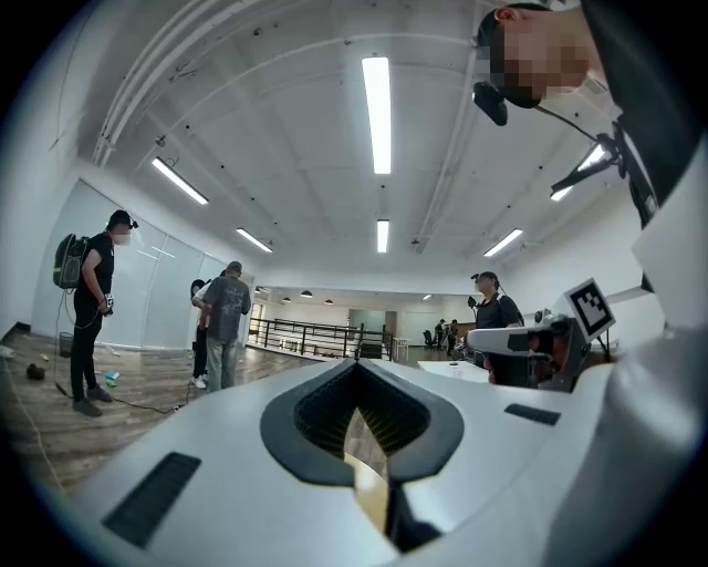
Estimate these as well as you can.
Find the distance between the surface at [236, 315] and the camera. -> ~1.658 meters
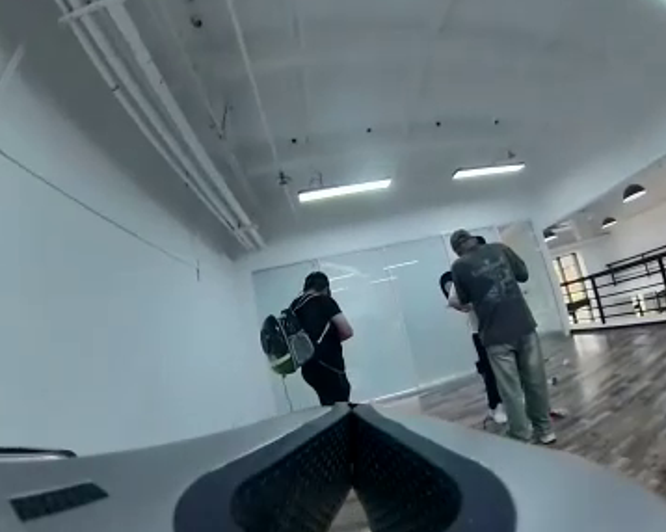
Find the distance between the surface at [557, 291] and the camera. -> ~4.320 meters
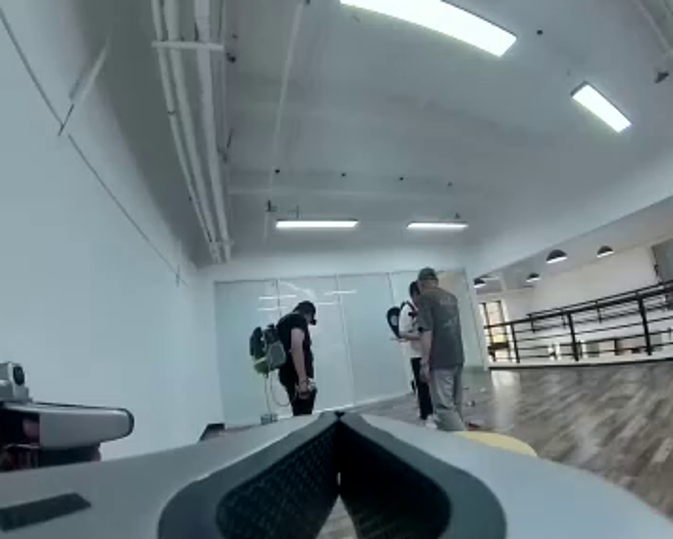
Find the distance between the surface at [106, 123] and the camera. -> ~1.400 meters
